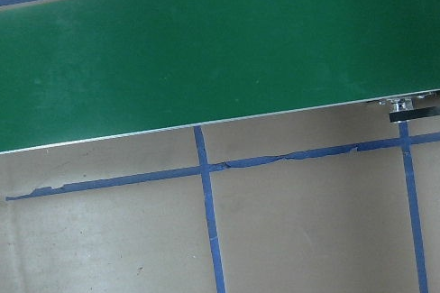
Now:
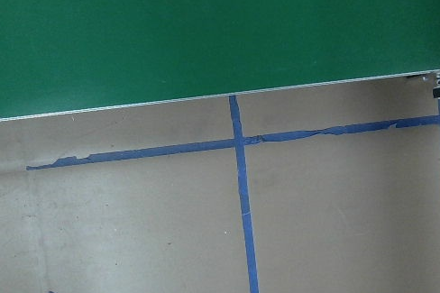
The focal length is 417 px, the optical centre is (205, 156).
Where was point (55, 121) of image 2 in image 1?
[31, 153]
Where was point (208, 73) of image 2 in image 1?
[164, 108]
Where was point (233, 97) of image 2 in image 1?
[198, 127]
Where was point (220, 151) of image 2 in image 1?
[186, 178]
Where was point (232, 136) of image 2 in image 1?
[197, 164]
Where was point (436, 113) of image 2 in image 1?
[397, 135]
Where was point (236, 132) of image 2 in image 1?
[201, 159]
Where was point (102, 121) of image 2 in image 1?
[74, 152]
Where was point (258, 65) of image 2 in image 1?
[210, 98]
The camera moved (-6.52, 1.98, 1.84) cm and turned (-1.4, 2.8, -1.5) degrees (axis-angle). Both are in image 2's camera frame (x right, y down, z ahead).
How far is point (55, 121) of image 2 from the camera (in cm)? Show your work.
In image 1: (31, 153)
Lens distortion: small
With the camera's turn undone = (31, 153) rotated by (1.4, -2.8, 1.5) degrees = (7, 138)
Parallax in x = 7 - 55 = -48 px
Pixels from centre = 7 - 205 = -198 px
Depth = (focal length · move right - pixels from centre · move ahead) / parallax = (417 · (-6.52) - (-198) · 1.84) / (-48) = (-2718.84 - (-364.32)) / (-48) = -2354.52 / (-48) = 49.1 cm
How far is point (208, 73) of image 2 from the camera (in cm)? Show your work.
In image 1: (164, 108)
Lens distortion: small
With the camera's turn undone = (164, 108) rotated by (1.4, -2.8, 1.5) degrees = (145, 96)
Parallax in x = 145 - 208 = -63 px
Pixels from centre = 145 - 205 = -60 px
Depth = (focal length · move right - pixels from centre · move ahead) / parallax = (417 · (-6.52) - (-60) · 1.84) / (-63) = (-2718.84 - (-110.4)) / (-63) = -2608.44 / (-63) = 41.4 cm
